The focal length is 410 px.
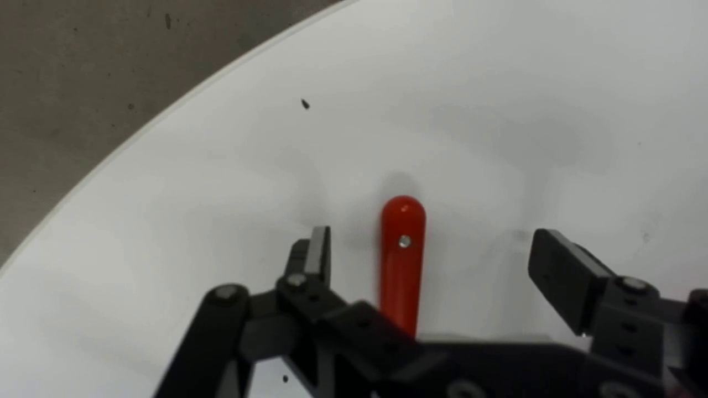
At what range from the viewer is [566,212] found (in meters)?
0.168

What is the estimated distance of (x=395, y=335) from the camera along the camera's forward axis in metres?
0.090

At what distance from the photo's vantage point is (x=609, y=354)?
8.4 centimetres

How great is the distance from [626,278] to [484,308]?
6.6 cm

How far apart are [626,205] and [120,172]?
0.207 metres

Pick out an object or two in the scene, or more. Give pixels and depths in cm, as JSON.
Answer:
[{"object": "red handle", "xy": [402, 266], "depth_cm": 16.2}]

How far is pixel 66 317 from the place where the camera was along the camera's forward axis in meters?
0.176

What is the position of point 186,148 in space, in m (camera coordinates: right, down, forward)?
(-0.067, -0.020, 0.162)

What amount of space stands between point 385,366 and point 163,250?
0.408 ft

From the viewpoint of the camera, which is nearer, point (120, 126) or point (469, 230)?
point (469, 230)

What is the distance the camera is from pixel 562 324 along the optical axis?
0.178 m

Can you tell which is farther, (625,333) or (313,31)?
(313,31)

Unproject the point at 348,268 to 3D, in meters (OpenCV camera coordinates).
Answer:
(-0.002, 0.030, 0.172)

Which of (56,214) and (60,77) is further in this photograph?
(60,77)

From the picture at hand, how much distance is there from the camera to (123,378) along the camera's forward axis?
0.598ft

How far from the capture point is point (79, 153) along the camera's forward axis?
2.938 ft

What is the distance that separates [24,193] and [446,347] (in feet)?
3.678

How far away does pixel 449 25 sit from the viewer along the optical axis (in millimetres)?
156
